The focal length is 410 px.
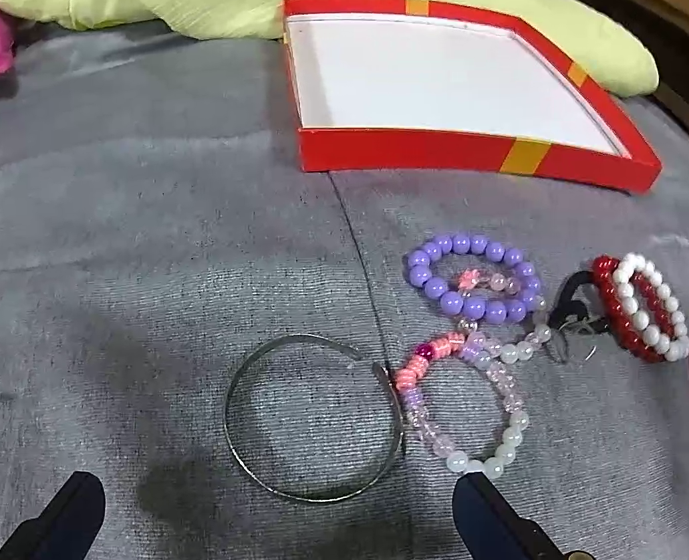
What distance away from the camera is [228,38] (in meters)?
0.375

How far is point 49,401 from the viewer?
0.122 metres

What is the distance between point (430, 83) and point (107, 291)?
0.934ft

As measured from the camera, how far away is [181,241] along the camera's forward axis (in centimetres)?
17.9

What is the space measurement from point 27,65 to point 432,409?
1.831 ft

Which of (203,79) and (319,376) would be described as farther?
(203,79)

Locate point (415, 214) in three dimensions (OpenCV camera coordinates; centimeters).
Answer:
(3.6, -3.3, 20.5)

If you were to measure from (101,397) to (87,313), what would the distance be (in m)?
0.041

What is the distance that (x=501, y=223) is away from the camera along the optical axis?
0.687 ft

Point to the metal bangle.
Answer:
(310, 417)

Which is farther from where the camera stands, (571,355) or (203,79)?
(203,79)

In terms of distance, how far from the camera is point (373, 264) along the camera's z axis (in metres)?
0.179

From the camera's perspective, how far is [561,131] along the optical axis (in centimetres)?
29.2

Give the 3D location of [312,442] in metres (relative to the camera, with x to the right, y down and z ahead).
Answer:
(-0.010, 0.054, 0.130)

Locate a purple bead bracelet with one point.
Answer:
(474, 287)

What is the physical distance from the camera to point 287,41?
28.6 centimetres

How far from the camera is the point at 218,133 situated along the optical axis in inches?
9.67

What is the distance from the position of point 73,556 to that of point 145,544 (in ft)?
0.143

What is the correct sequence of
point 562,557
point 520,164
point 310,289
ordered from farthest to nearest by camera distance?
point 520,164 > point 310,289 > point 562,557
